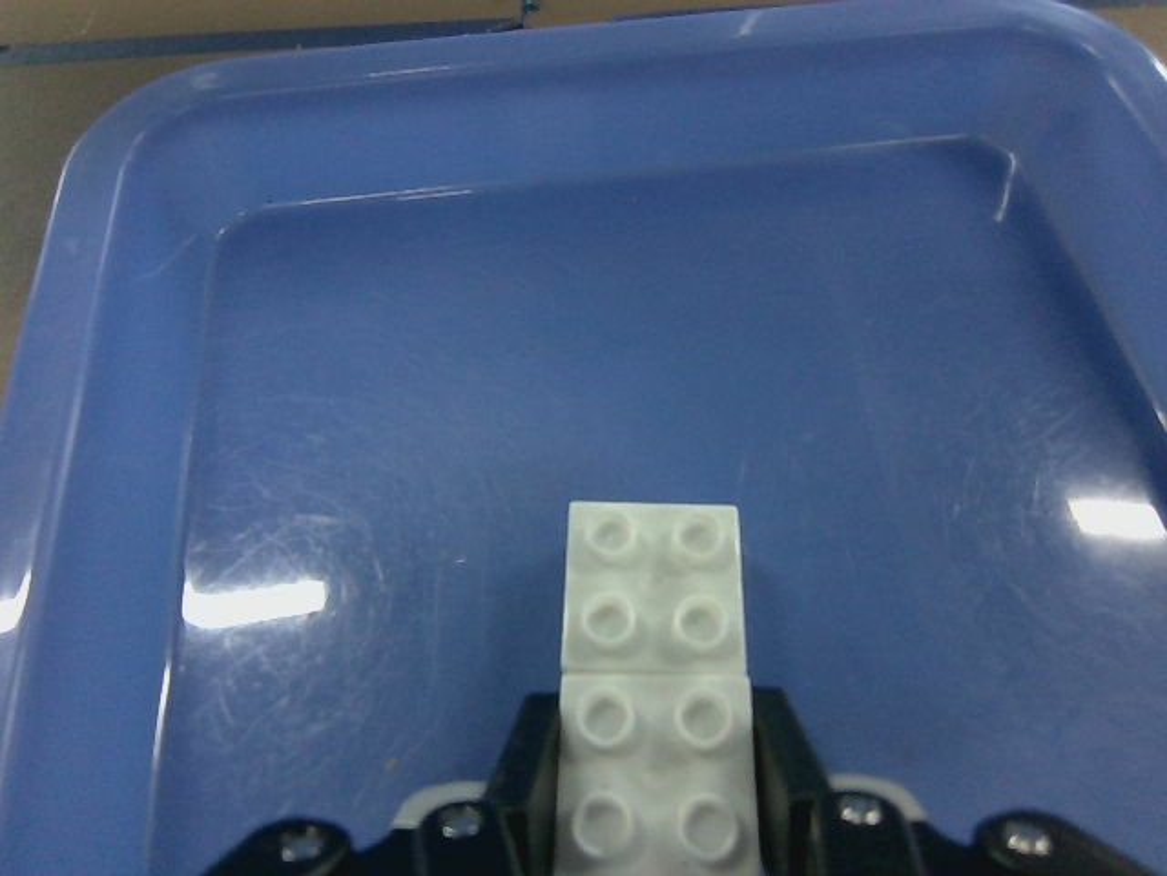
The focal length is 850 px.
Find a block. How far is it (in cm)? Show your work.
Position in the image: (653, 570)
Edges: (566, 587), (741, 587)
Apparent size = 741 - 566 = 175 px
True size ~ 3.1 cm
Distance = focal length * true size / apparent size = 850 * 3.1 / 175 = 15.1 cm
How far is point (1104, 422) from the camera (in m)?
0.191
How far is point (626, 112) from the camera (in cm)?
22.2
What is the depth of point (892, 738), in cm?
15.8
